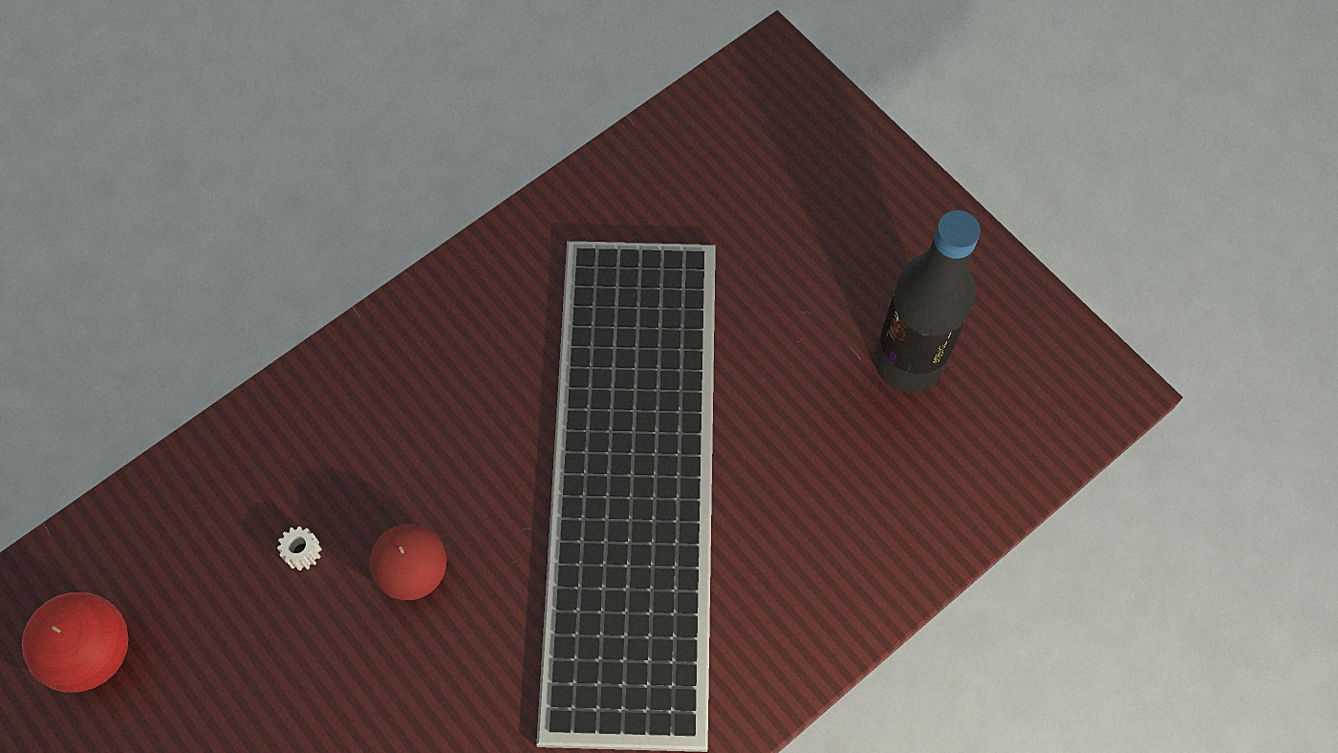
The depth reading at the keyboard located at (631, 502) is 120 centimeters.
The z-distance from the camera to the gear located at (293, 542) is 119 centimeters.
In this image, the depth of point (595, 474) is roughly 121 centimeters.
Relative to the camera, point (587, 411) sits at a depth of 123 centimeters.
